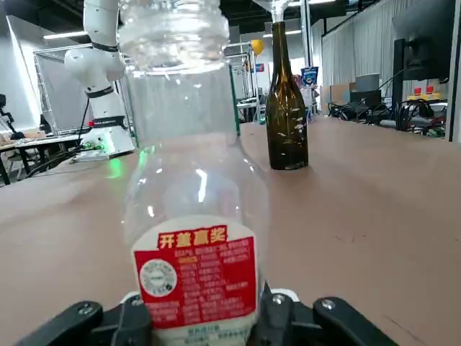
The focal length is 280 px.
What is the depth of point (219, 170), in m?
0.101
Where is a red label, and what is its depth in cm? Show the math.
Pixel: (194, 284)
Edge pixels: (140, 284), (254, 268)
Size in pixels = √((254 - 140)² + (284 - 268)²) = 115 px
Actual size ≈ 3.9 cm
Depth = focal length × actual size / size in pixels = 280 × 3.9 / 115 = 9.5 cm
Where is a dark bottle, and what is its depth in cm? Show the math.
Pixel: (285, 109)
Edge pixels: (280, 22), (289, 169)
Size in pixels = √((289 - 280)² + (169 - 22)²) = 147 px
Actual size ≈ 29.0 cm
Depth = focal length × actual size / size in pixels = 280 × 29.0 / 147 = 55.2 cm
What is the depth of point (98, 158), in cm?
101.9
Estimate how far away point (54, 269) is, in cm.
31.2
